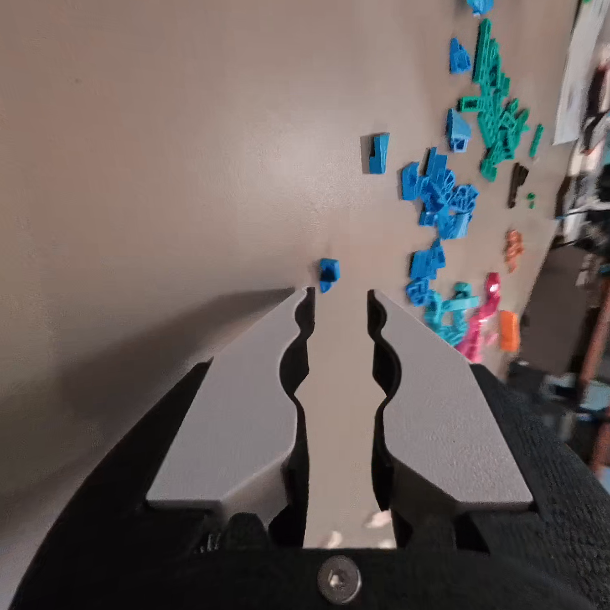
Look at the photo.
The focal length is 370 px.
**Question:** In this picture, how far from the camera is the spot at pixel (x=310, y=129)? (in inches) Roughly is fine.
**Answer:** 6 in

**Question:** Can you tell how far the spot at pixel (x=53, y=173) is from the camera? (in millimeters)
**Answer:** 92 mm

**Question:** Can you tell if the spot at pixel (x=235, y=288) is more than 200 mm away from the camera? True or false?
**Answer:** false

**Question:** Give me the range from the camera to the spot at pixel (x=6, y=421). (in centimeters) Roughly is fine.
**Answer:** 9 cm

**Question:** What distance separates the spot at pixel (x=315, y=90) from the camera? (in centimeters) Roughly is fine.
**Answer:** 14 cm

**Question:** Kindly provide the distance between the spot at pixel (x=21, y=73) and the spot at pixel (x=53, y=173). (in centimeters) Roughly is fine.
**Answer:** 2 cm

